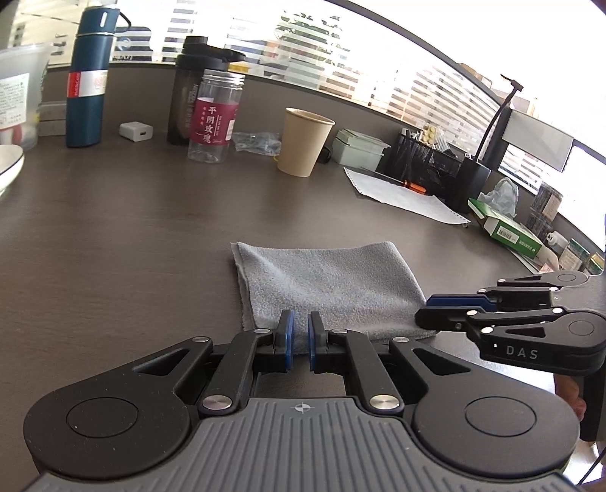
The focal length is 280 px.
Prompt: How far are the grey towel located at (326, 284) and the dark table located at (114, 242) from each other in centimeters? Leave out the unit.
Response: 17.2

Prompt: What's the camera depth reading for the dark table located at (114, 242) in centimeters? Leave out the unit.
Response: 19.1

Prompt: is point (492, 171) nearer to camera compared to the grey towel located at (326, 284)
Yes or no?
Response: No.

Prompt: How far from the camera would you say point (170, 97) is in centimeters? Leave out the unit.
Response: 42.3

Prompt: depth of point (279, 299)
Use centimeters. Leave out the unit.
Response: 18.3

